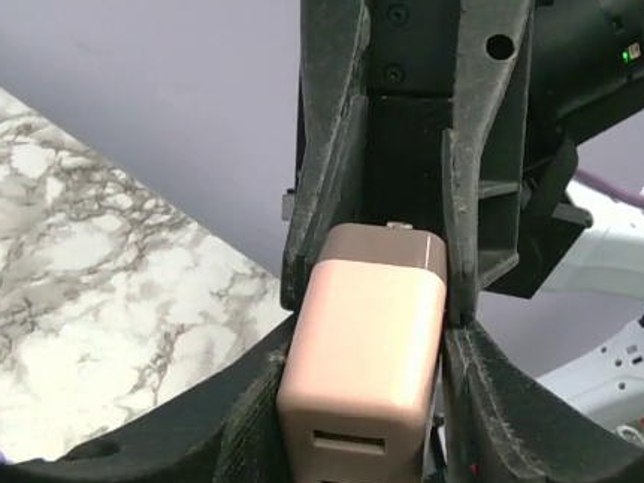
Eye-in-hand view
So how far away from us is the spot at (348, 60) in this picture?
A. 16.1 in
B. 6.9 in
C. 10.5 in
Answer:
B.
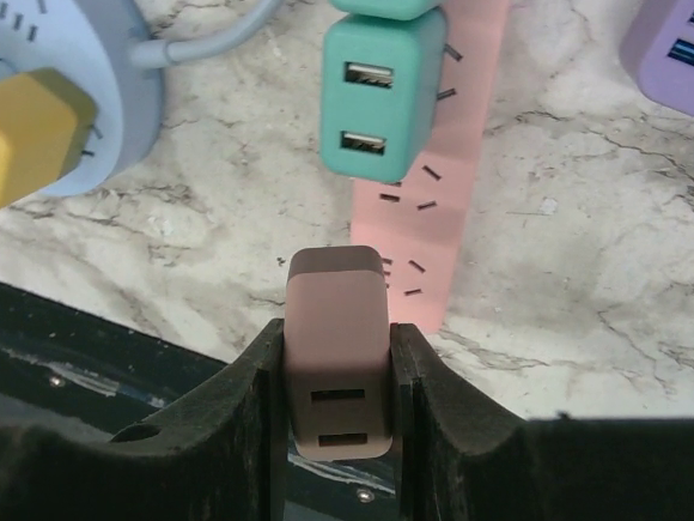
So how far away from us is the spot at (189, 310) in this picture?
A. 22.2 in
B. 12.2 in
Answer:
B.
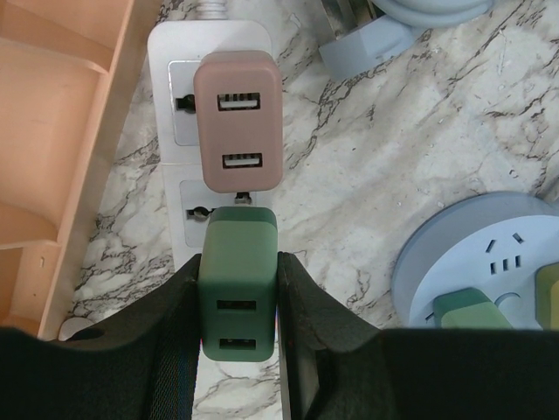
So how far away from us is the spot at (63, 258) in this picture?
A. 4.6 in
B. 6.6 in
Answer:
B.
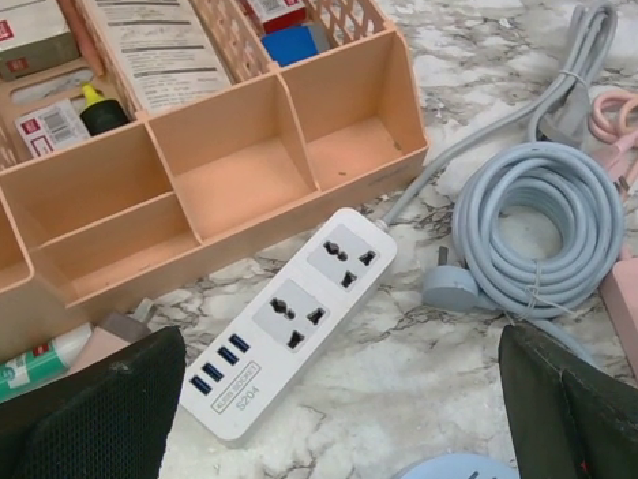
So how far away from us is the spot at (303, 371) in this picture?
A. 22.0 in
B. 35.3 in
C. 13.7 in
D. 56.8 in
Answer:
C.
